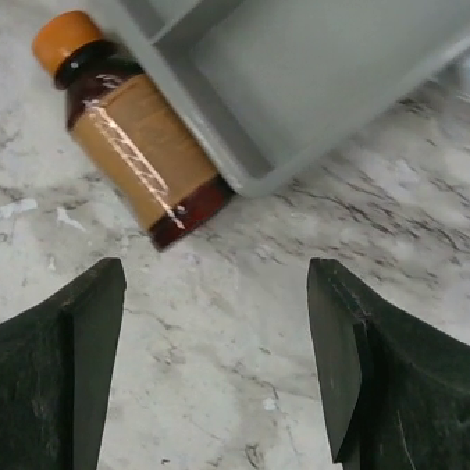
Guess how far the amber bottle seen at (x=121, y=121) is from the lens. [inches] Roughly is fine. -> ~8 in
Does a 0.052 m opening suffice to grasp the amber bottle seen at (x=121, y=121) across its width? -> Yes
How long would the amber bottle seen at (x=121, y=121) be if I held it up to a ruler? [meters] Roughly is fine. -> ~0.10 m
